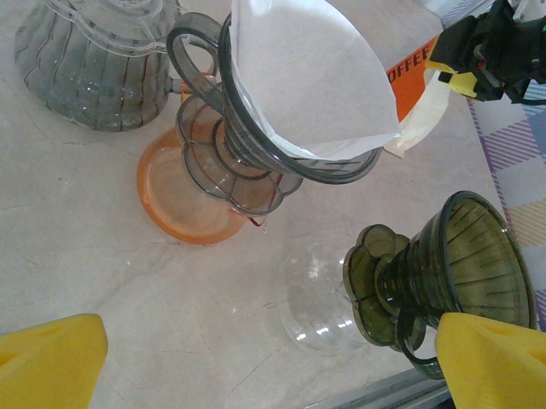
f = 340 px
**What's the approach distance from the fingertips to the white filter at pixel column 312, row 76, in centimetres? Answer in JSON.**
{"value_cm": 15.0}

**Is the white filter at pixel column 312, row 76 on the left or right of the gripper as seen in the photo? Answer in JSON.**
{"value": "right"}

